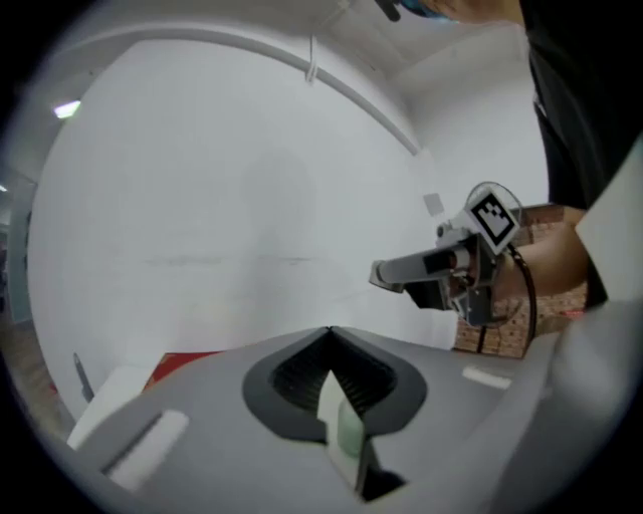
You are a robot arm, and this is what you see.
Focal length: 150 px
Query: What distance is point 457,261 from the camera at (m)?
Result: 0.117 meters.
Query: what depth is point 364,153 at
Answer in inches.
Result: Looks like 28.2 inches.
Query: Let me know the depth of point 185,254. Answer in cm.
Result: It's about 29.5 centimeters away.
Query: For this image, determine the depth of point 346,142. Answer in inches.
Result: Approximately 25.2 inches.
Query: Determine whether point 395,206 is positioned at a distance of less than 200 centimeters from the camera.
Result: yes
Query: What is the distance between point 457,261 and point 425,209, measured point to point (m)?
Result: It's about 1.397 meters.
